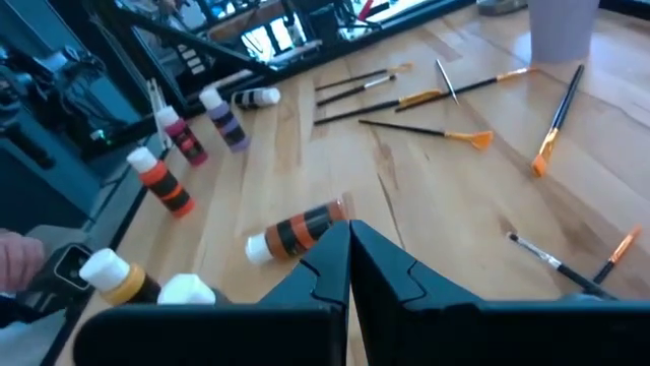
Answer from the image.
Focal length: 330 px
Give me the side offset to the brush at (x=479, y=138), measured from the fingertips. (in cm) Roughly is fine. Positive means right. 15
Tell me how much farther the gripper must advance to line up with the brush at (x=479, y=138). (in cm) Roughly is fine. 24
